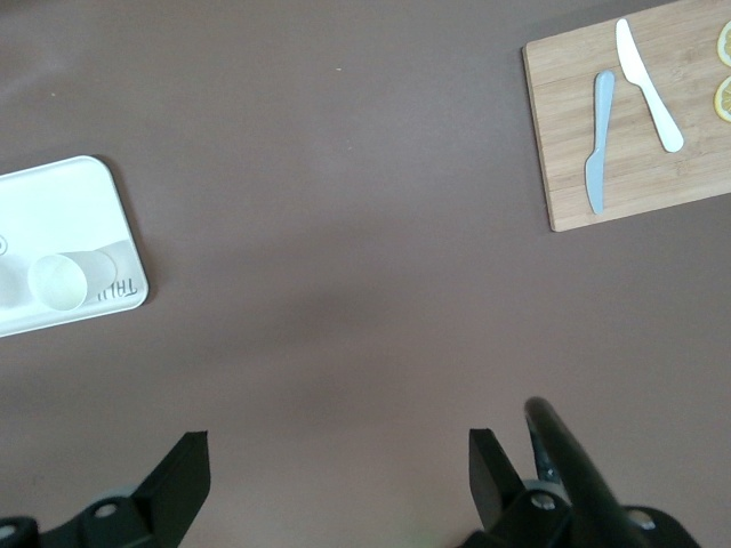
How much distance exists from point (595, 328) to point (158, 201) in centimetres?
63.9

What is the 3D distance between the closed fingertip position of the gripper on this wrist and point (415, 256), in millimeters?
463

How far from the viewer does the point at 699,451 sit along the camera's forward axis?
0.66 metres

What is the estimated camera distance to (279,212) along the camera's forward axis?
1.989 feet

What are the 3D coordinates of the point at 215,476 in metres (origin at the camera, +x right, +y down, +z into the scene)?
(-0.246, 0.323, 0.706)

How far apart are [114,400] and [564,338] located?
685mm

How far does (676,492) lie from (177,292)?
2.673 feet

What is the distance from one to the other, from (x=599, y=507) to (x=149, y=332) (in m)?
0.68

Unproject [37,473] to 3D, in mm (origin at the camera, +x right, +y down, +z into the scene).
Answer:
(-543, 324, 719)

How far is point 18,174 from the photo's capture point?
0.60 m

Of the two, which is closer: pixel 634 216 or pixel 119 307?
pixel 634 216

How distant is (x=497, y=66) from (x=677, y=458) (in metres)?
0.63

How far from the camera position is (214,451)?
69.5cm

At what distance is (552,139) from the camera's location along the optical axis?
0.56m

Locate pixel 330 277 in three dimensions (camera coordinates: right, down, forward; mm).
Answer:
(-53, 3, 624)

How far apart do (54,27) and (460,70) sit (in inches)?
20.63

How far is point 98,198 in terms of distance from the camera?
0.61m

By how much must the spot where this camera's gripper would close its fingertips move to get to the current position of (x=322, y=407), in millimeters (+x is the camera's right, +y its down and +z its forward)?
(-58, 139, 506)

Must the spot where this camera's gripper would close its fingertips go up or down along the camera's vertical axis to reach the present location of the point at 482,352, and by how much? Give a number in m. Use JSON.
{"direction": "down", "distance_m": 0.051}

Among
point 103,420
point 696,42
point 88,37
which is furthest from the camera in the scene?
point 103,420

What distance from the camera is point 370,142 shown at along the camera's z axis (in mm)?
580

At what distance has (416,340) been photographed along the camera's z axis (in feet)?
2.10

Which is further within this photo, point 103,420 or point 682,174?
point 103,420

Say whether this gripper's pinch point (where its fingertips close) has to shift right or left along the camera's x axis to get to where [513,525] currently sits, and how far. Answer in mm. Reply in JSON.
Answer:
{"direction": "right", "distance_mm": 42}

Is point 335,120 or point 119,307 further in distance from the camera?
point 119,307

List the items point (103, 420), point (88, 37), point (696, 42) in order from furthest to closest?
point (103, 420) → point (88, 37) → point (696, 42)

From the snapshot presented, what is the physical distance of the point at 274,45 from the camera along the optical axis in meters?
0.56
